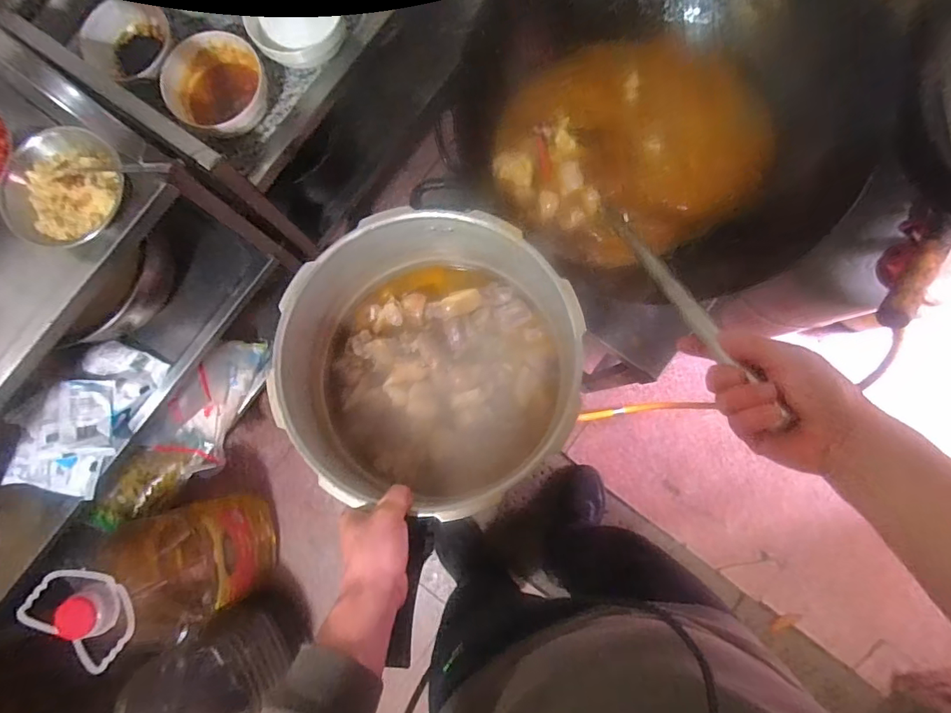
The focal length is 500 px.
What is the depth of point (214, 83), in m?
0.721
